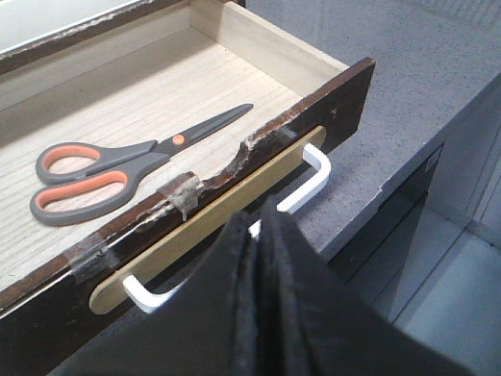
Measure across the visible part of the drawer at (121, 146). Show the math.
Actual size: about 18.8 cm
Edges: (39, 41), (198, 244)
Apparent size = sqrt((198 - 39)^2 + (244 - 41)^2) = 258 px
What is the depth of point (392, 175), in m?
0.523
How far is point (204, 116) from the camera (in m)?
0.420
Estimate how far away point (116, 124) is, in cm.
41.1
